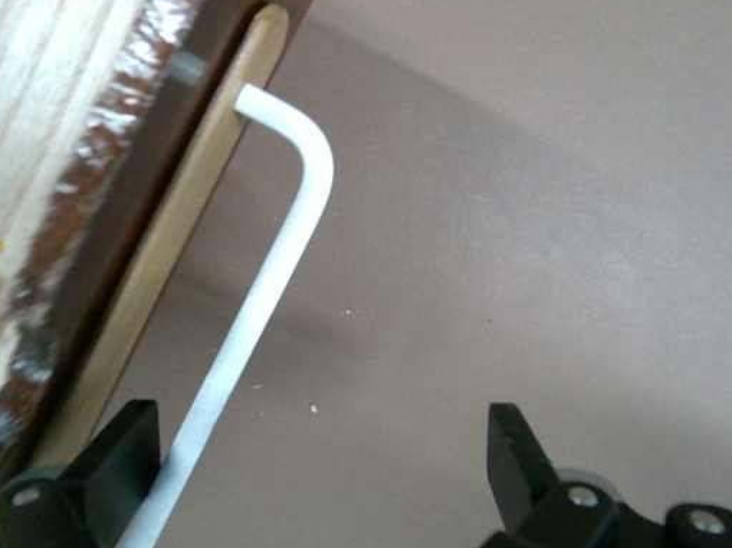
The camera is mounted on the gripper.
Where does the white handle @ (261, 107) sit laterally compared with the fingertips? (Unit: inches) left: 0.5
